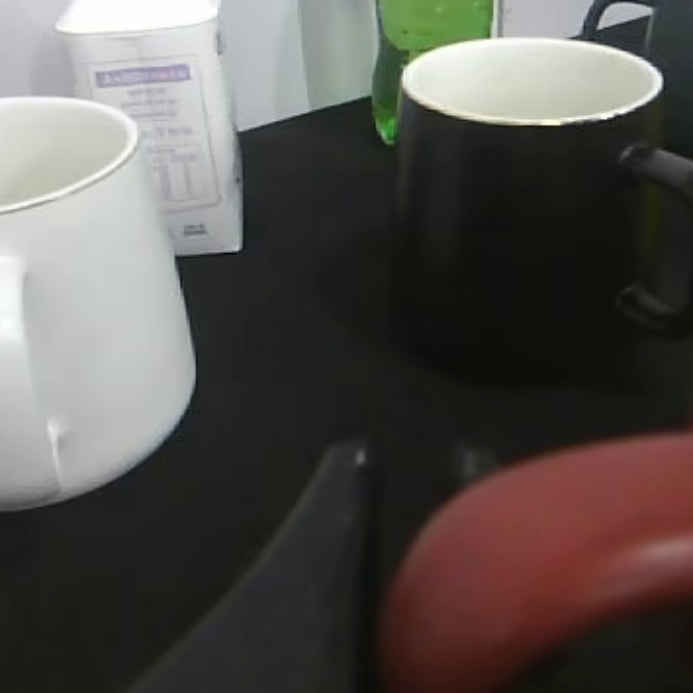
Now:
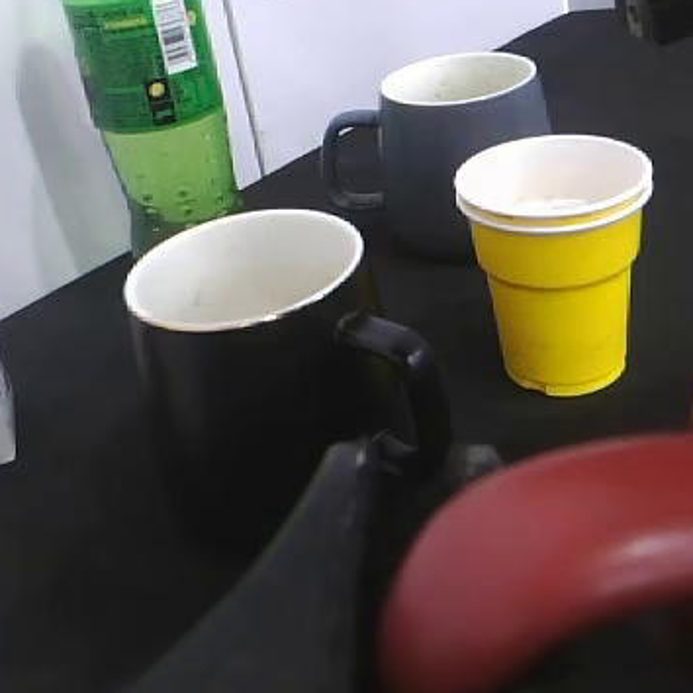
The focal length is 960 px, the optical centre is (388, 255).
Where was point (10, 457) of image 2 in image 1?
[237, 247]
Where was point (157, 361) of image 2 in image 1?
[425, 151]
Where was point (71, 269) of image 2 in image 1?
[305, 104]
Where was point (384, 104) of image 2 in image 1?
out of view
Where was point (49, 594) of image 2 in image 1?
[268, 367]
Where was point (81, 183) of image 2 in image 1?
[332, 16]
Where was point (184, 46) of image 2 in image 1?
out of view
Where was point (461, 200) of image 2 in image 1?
out of view
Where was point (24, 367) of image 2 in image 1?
[254, 176]
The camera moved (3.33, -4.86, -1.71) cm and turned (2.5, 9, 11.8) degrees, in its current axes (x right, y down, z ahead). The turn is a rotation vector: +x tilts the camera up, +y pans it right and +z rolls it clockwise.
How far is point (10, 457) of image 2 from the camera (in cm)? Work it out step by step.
In image 1: (237, 247)
Lens distortion: small
Corrected for the turn = (237, 247) rotated by (-2.5, -9, -11.8) degrees = (84, 337)
Shift in y = 337 - 457 = -120 px
Pixels from centre = 337 - 255 = 82 px
Depth = (focal length · move down - pixels from centre · move ahead) / shift = (960 · (-4.86) - 82 · (-1.71)) / (-120) = (-4665.6 - (-140.22)) / (-120) = -4525.38 / (-120) = 37.7 cm
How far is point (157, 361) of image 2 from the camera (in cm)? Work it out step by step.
In image 1: (425, 151)
Lens distortion: small
Corrected for the turn = (425, 151) rotated by (-2.5, -9, -11.8) degrees = (257, 203)
Shift in y = 203 - 361 = -158 px
Pixels from centre = 203 - 255 = -52 px
Depth = (focal length · move down - pixels from centre · move ahead) / shift = (960 · (-4.86) - (-52) · (-1.71)) / (-158) = (-4665.6 - 88.92) / (-158) = -4754.52 / (-158) = 30.1 cm
